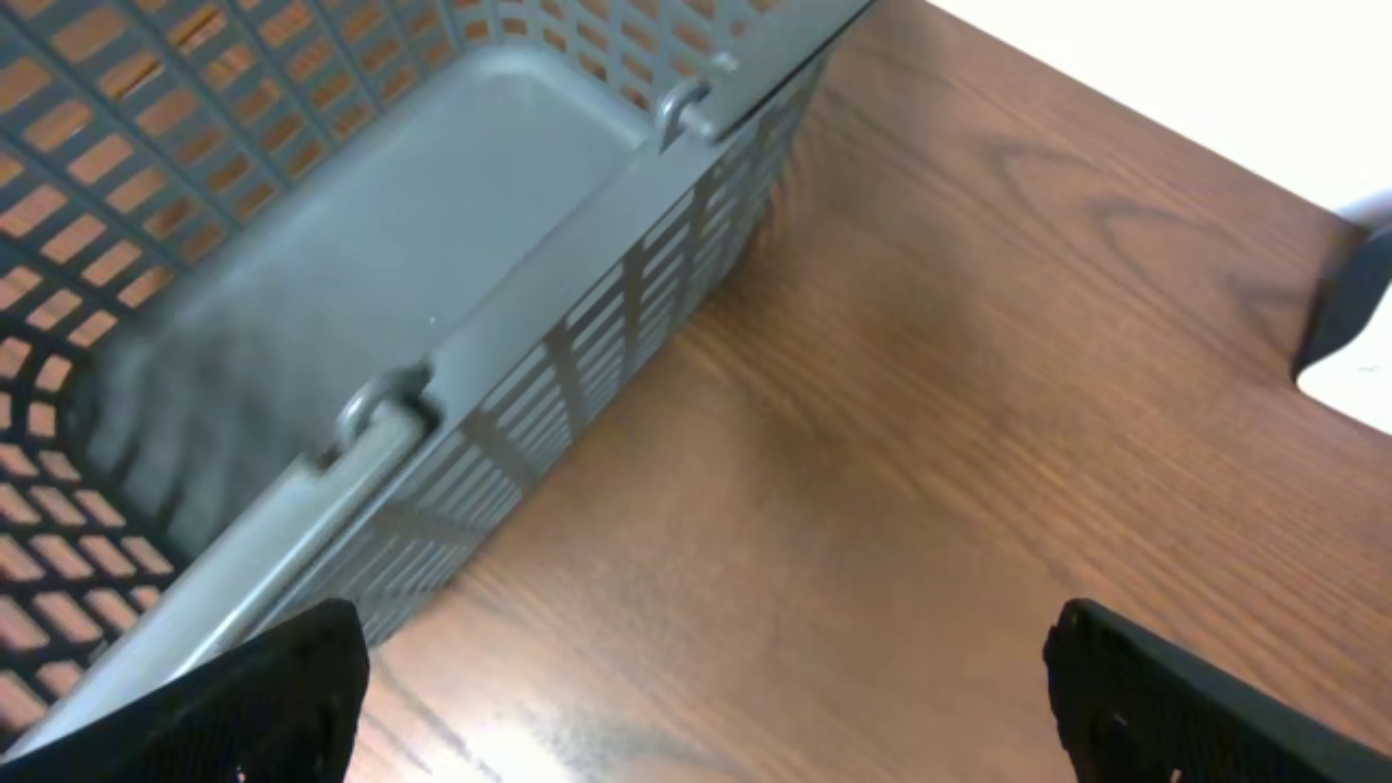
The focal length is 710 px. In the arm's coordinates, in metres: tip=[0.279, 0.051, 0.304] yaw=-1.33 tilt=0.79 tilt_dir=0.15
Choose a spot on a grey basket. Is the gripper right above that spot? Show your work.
Grey basket: at (288, 420)
Where the gripper would land: (651, 633)
Error right in the picture ≈ -0.207 m
Error up in the picture ≈ 0.112 m
Picture right, in the arm's axes = (cos(yaw), sin(yaw)) = (cos(-1.33), sin(-1.33)) = (0.238, -0.971)
Picture up, in the arm's axes = (-sin(yaw), cos(yaw)) = (0.971, 0.238)
Move = error right × picture right + error up × picture up = -0.207 × (0.238, -0.971) + 0.112 × (0.971, 0.238) = (0.059, 0.228) m
New position = tip + move = (0.279, 0.051) + (0.059, 0.228) = (0.338, 0.279) m
Length of the move = √(0.059² + 0.228²) = 0.236 m
Lined up (within 0.02 m)? 0.236 ≥ 0.02, so no
